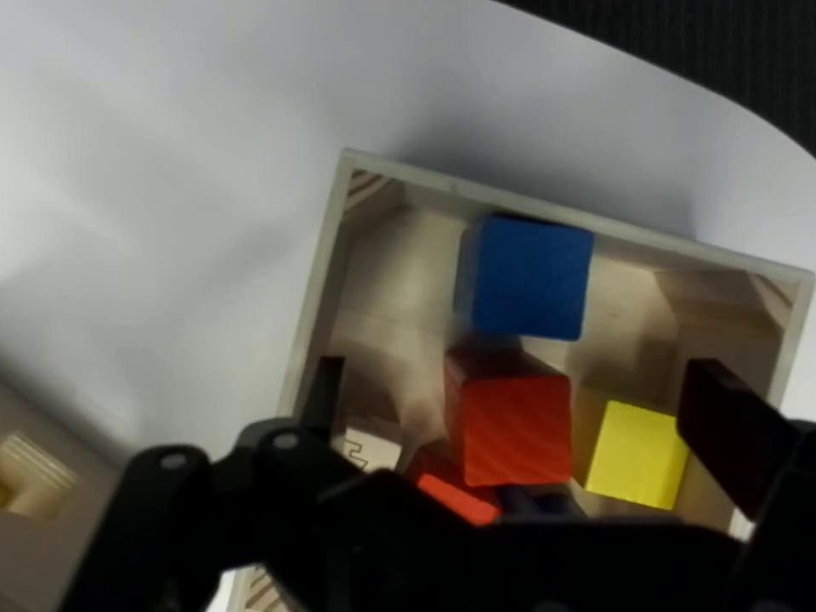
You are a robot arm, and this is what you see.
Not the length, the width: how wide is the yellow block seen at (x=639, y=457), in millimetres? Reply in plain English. The span of the yellow block seen at (x=639, y=457) from edge to edge is 29 mm.
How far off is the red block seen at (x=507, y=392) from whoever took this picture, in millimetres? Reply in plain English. The range from the camera to the red block seen at (x=507, y=392) is 169 mm.
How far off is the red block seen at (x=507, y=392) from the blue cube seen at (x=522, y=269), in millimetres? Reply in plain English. A straight line from the blue cube seen at (x=522, y=269) to the red block seen at (x=507, y=392) would be 34 mm long.
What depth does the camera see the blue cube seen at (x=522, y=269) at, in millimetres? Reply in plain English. In camera coordinates, the blue cube seen at (x=522, y=269) has a depth of 171 mm.
